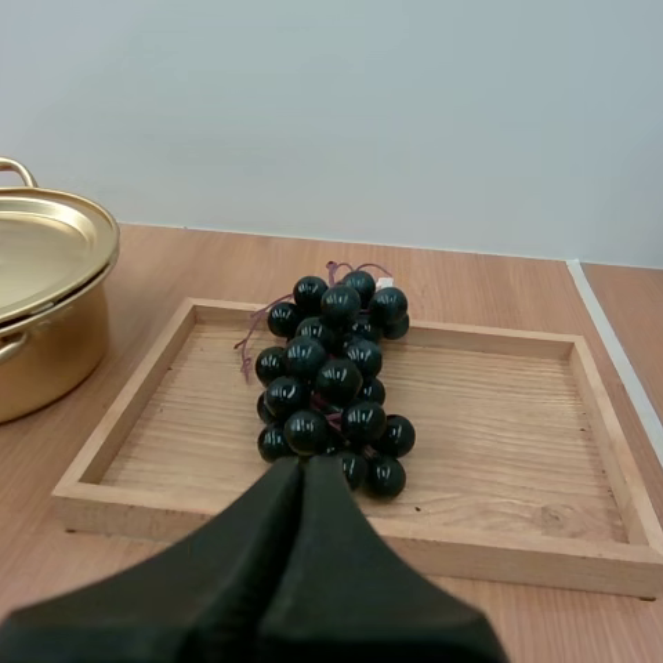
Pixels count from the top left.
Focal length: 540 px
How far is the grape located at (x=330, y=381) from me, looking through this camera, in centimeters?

It's roughly 25 centimeters from the lens.

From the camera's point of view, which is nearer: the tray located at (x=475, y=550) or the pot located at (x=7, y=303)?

That's the tray.

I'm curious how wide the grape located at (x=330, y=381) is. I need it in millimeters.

Around 20 millimeters across.

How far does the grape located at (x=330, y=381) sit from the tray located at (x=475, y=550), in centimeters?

About 10 centimeters.

